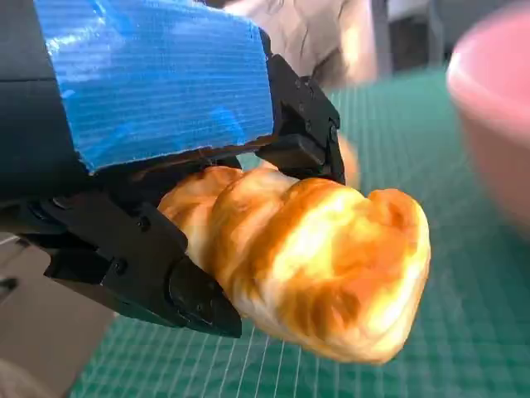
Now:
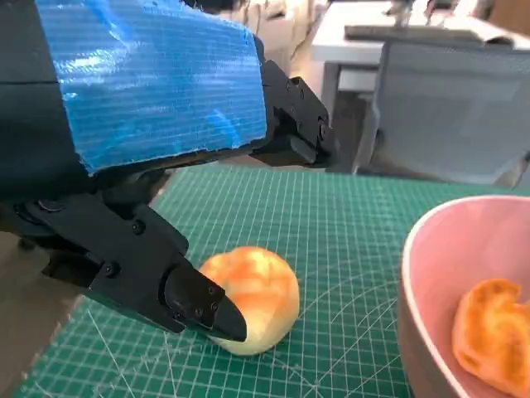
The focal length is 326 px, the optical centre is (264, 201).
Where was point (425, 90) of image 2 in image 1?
out of view
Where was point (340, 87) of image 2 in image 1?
[390, 18]
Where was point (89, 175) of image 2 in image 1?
on the gripper
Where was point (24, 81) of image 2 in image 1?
on the gripper
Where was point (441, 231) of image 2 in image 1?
[489, 54]
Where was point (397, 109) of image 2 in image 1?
[462, 16]
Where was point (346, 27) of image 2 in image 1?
out of view
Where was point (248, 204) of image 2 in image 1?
hidden
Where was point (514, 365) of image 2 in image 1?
out of view
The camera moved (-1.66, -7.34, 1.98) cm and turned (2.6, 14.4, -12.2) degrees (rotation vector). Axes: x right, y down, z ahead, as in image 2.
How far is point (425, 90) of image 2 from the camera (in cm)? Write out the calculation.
Match in image 1: out of view, so can't triangulate
Depth by eye ≈ 87.6 cm
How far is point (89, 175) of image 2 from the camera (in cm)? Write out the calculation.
Match in image 1: it moves with the camera, so can't triangulate
Depth by eye ≈ 5.7 cm
